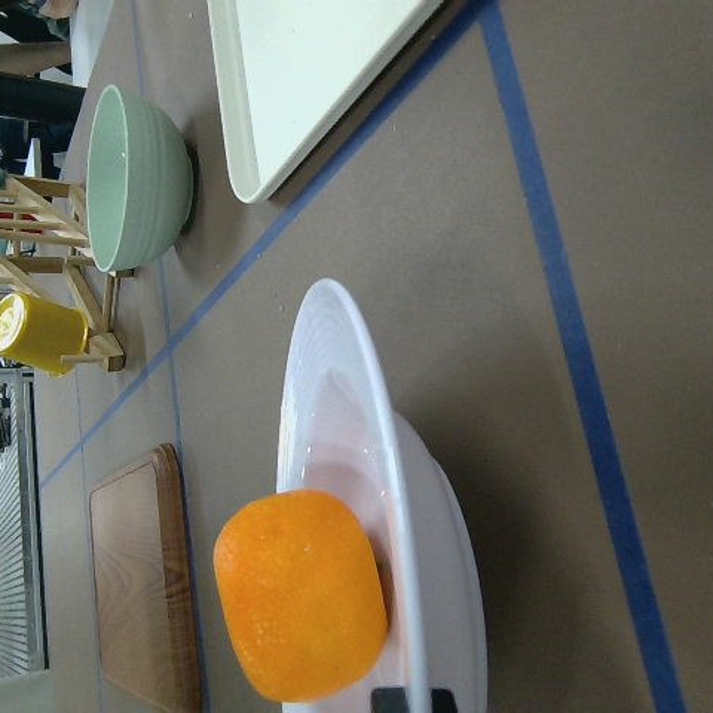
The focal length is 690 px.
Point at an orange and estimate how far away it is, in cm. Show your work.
Location: (294, 560)
Edges: (225, 614), (378, 576)
Size in pixels = √((378 - 225)² + (614 - 576)²) = 158 px
Actual size ≈ 4.8 cm
Depth = focal length · actual size / size in pixels = 690 · 4.8 / 158 = 21.0 cm
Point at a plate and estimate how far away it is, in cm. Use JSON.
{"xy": [346, 446], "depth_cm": 25.9}
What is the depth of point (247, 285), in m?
0.431
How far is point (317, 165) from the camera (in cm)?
35.3
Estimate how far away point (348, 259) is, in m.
0.329
